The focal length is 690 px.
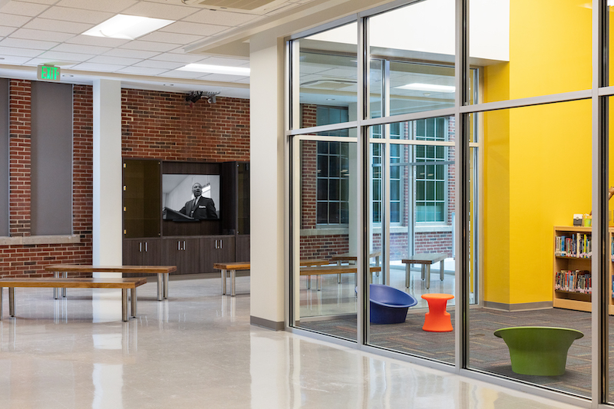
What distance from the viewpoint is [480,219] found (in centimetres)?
504

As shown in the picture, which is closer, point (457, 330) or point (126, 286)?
point (457, 330)

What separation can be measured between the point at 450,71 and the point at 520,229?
1326 mm

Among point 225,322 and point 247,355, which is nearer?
point 247,355

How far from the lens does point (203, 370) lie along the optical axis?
5.34 m

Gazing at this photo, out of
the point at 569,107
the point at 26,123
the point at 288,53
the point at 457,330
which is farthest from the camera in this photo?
the point at 26,123

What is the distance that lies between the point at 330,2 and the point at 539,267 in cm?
280

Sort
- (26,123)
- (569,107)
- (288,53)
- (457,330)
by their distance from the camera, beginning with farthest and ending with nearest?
(26,123) > (288,53) > (457,330) > (569,107)

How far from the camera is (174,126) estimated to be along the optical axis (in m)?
12.3

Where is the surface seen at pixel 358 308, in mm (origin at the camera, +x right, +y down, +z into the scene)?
(455, 924, 6137)

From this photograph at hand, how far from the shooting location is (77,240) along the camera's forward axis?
36.8ft

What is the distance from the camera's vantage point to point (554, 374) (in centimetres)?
448

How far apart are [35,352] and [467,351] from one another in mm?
3671

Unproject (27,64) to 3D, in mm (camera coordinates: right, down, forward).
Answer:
(-3918, -1967, 9641)

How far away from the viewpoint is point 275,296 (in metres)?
7.05

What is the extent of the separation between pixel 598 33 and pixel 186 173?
9.17m

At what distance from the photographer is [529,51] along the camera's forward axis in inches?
182

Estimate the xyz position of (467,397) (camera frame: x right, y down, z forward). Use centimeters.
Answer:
(106, 126, 452)

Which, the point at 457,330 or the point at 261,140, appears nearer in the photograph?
the point at 457,330

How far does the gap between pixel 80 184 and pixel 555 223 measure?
873 centimetres

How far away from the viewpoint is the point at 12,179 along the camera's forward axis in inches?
421

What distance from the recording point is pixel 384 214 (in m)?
5.86

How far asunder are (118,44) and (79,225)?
4057 millimetres
